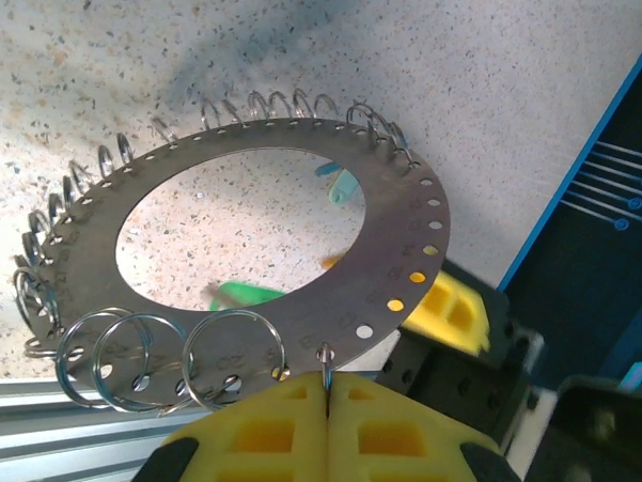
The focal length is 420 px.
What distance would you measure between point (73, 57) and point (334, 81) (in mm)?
150

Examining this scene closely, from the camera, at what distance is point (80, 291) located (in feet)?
0.447

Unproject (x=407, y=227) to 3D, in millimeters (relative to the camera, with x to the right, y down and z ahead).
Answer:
(29, -5, 141)

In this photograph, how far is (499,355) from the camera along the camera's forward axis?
16.5 centimetres

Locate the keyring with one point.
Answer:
(369, 114)

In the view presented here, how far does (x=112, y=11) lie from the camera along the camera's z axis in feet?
0.574

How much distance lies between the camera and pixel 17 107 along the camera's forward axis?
0.169m

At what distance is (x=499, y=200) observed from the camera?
0.517 metres

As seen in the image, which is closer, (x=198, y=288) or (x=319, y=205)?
(x=198, y=288)

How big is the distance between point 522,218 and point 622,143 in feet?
0.781

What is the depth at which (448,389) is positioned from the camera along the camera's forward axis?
17.8cm

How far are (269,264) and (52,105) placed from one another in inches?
6.61

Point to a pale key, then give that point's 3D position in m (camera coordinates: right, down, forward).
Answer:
(344, 185), at (0.018, -0.042, 0.315)

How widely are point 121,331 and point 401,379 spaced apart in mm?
128

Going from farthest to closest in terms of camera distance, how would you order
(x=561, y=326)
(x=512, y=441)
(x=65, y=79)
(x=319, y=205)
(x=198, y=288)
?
1. (x=561, y=326)
2. (x=319, y=205)
3. (x=198, y=288)
4. (x=65, y=79)
5. (x=512, y=441)

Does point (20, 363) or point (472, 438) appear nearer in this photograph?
point (472, 438)

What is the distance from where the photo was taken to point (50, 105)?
6.93 inches

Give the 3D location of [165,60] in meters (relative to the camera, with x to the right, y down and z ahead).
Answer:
(-0.074, -0.086, 0.197)

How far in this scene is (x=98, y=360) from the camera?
0.370ft
